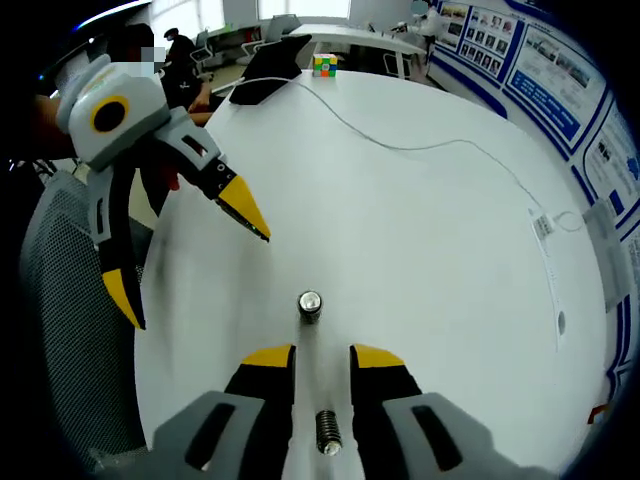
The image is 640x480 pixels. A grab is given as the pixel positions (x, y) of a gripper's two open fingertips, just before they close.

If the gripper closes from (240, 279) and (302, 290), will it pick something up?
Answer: No

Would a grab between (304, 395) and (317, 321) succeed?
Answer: No

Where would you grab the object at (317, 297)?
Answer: [[287, 312], [335, 306]]

